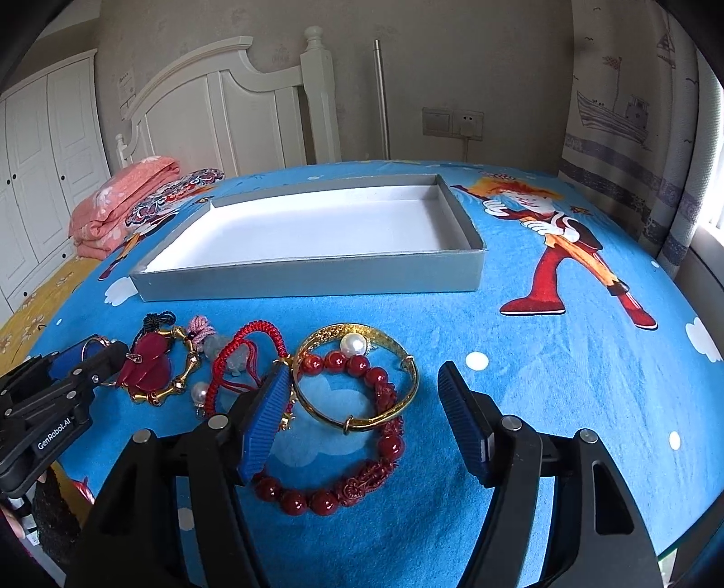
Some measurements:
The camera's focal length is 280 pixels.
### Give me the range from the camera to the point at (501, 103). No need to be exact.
56 cm.

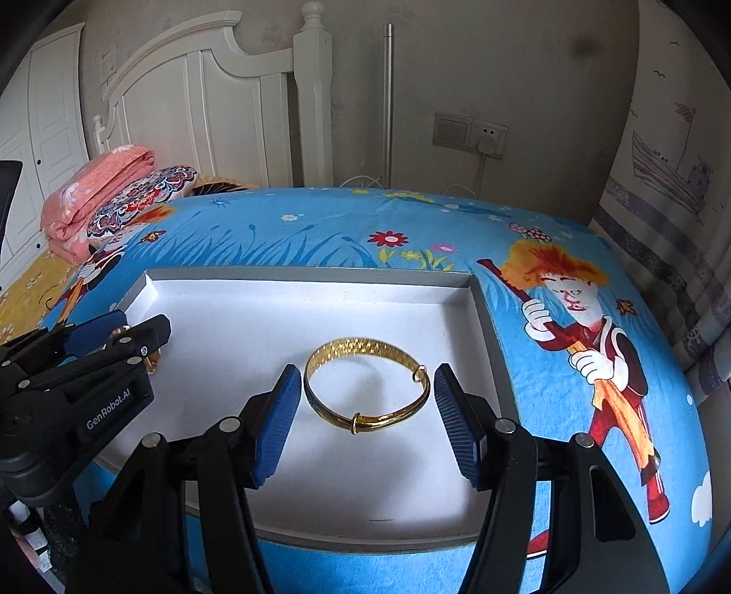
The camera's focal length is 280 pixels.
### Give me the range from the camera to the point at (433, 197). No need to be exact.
38 cm.

